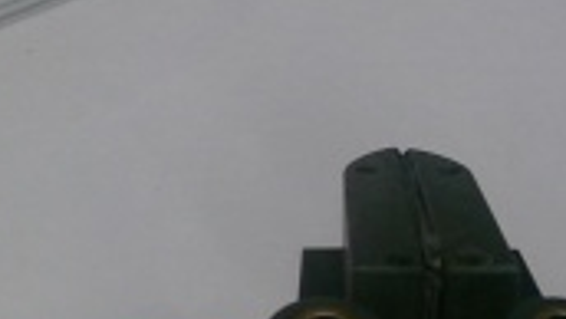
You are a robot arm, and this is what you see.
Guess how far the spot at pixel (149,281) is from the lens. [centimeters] 17.6 centimeters.
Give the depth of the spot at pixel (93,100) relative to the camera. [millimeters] 213 millimeters.
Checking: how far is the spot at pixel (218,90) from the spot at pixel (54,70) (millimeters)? 51 millimeters.
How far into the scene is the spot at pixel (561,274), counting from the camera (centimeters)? 17.1 centimeters.
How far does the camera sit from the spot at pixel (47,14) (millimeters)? 236 millimeters.
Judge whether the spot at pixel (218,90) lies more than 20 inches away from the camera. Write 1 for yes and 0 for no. 0
